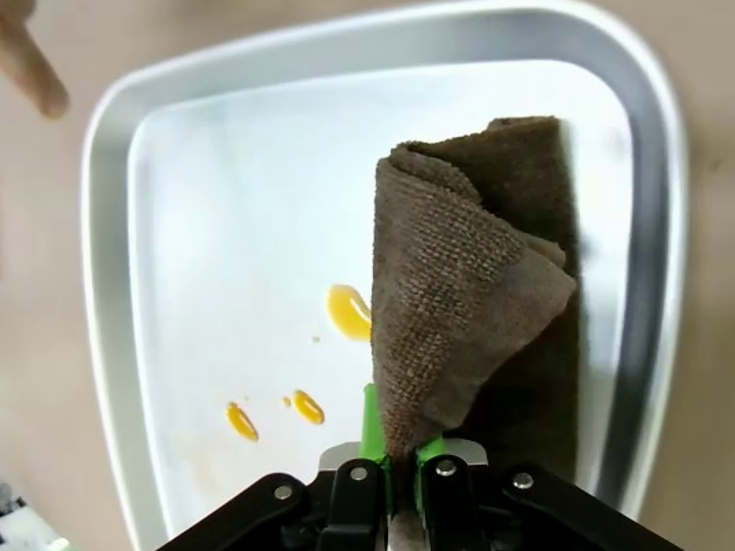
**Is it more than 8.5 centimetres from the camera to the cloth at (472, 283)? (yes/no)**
yes

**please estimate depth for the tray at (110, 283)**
27.5 centimetres

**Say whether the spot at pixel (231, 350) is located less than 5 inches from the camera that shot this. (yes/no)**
no

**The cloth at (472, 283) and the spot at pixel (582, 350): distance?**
8.0 centimetres

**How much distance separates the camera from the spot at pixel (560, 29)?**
14.4 centimetres

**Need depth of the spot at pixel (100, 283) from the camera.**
27.2 centimetres

